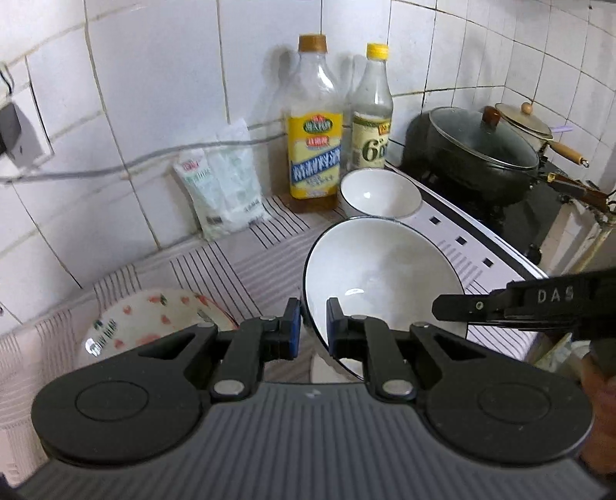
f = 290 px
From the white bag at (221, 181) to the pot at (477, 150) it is 0.422 meters.
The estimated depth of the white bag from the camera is 0.352 meters.
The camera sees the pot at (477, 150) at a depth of 0.429 meters.
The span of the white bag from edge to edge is 0.092 meters.
